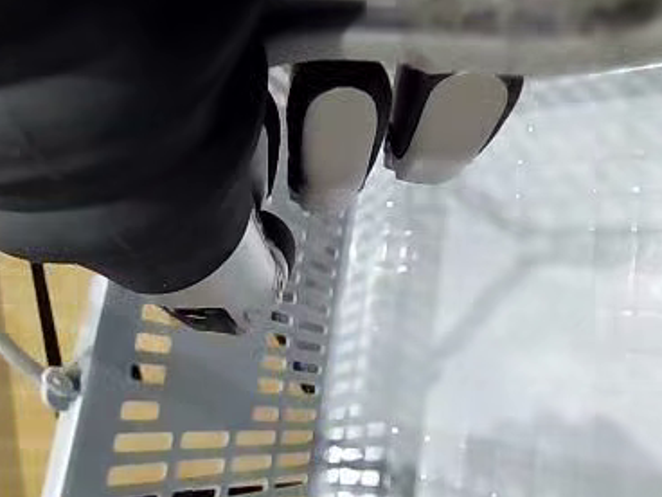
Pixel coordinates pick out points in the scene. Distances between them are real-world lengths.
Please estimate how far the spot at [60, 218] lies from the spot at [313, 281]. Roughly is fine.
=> 26 centimeters
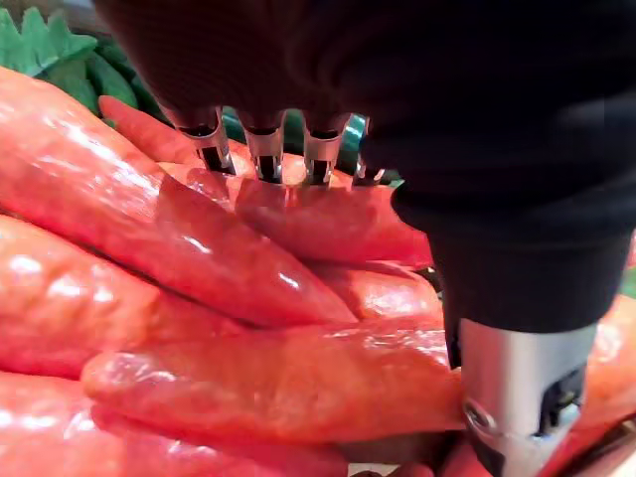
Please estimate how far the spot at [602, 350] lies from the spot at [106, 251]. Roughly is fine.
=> 18 centimeters
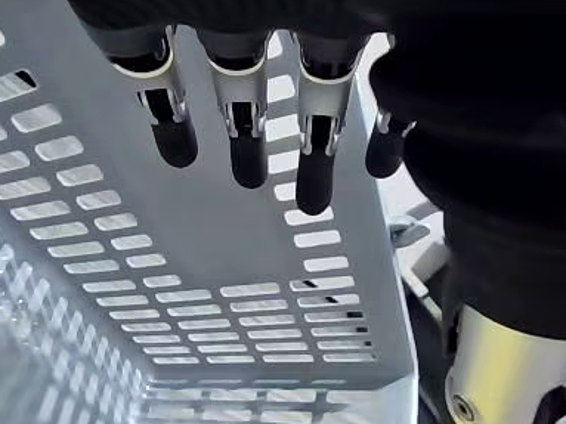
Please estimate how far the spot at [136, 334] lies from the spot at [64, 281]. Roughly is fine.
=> 6 centimeters
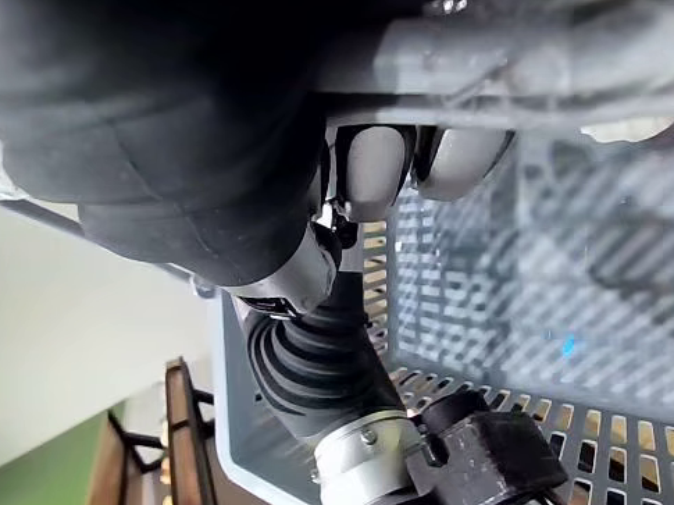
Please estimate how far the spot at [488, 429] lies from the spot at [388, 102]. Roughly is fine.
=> 11 centimeters
